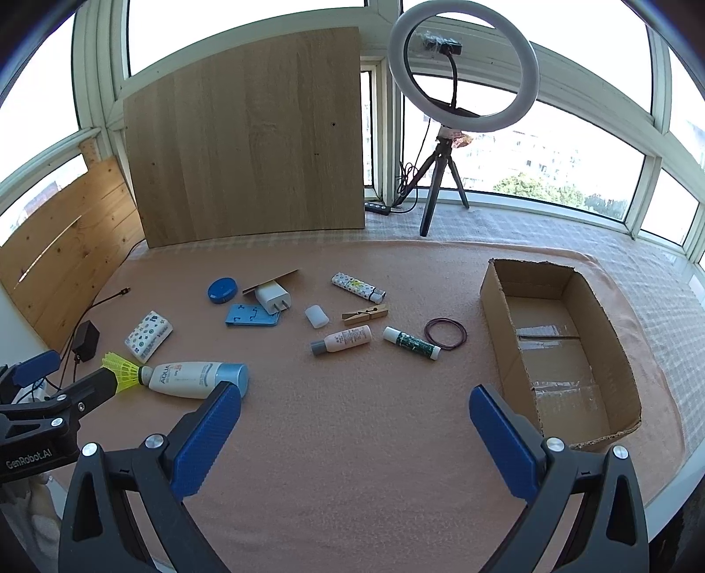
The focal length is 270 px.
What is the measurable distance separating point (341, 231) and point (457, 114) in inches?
12.28

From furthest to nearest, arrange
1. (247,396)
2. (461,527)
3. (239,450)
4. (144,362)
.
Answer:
(144,362) → (247,396) → (239,450) → (461,527)

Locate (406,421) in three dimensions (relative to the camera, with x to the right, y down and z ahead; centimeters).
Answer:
(5.3, 11.6, 25.3)

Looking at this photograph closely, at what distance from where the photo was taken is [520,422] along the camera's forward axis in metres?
0.071

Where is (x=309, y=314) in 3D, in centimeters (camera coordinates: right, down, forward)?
(-5.7, 1.1, 34.7)

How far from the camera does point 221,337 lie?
33.8cm

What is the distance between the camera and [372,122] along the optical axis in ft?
1.572

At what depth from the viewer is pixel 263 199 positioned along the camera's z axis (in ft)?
1.570

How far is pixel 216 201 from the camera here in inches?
18.84

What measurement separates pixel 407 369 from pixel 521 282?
8.53 inches

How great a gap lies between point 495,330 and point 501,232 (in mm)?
303

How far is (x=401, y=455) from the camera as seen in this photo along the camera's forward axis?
22.8cm

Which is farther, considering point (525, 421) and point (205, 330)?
point (205, 330)

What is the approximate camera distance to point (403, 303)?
0.367 meters

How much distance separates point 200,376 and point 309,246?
29.8 cm

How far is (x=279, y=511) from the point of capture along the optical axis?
0.190 meters

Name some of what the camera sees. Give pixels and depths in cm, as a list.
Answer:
- pink cloth (353, 440): 24.2 cm
- tripod (438, 163): 44.0 cm
- open cardboard box (560, 353): 28.4 cm

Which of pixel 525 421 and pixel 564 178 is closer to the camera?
pixel 525 421
